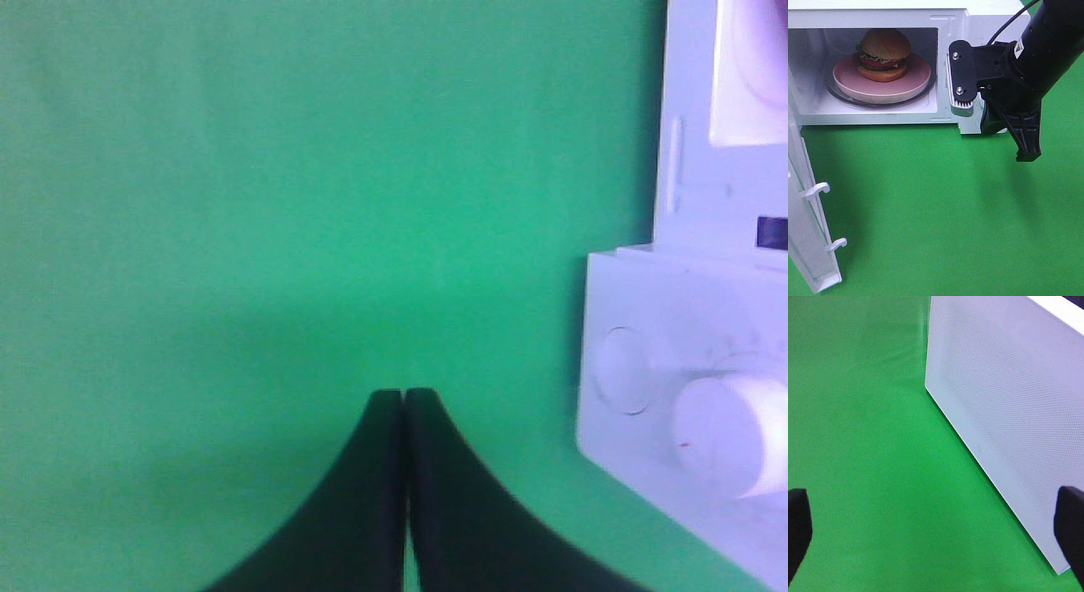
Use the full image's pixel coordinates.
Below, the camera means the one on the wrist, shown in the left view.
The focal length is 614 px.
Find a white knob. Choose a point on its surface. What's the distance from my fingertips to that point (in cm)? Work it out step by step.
Where the fingertips would meet: pixel (395, 434), depth ≈ 12.0 cm
White knob: pixel (729, 434), depth ≈ 18.7 cm
Forward = object depth - fingertip depth = 18.7 - 12.0 = 6.7 cm
Right of the fingertips ≈ 10.0 cm
Down from the fingertips ≈ 1.7 cm
Total distance = √(forward² + right² + down²) = √(6.7² + 10.0² + 1.7²) = 12.2 cm
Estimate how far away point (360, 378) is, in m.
0.26
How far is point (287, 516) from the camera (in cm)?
25.7
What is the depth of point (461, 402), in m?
0.28
